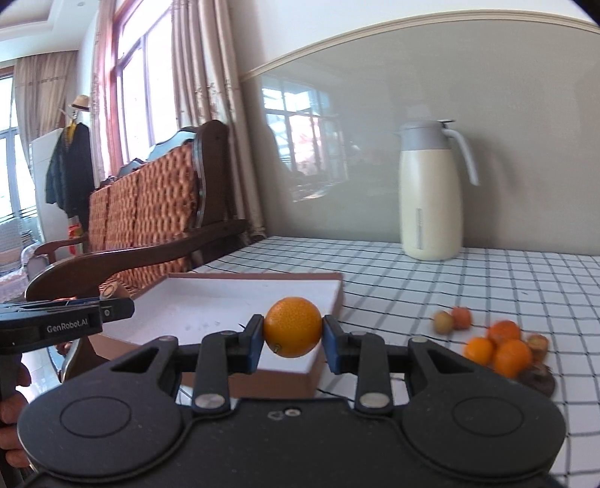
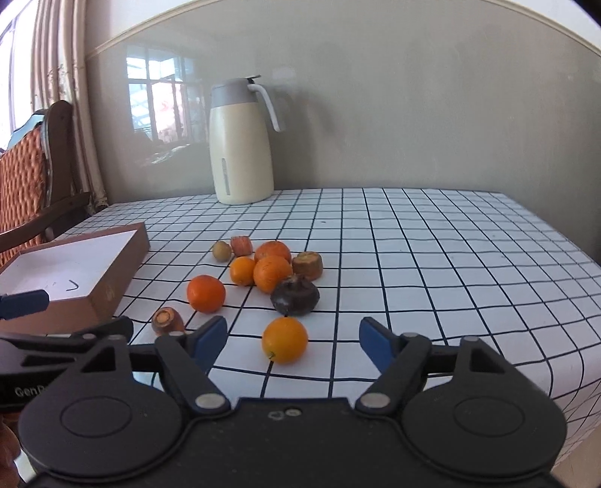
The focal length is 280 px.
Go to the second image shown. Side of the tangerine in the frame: left.
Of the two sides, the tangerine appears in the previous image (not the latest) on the right.
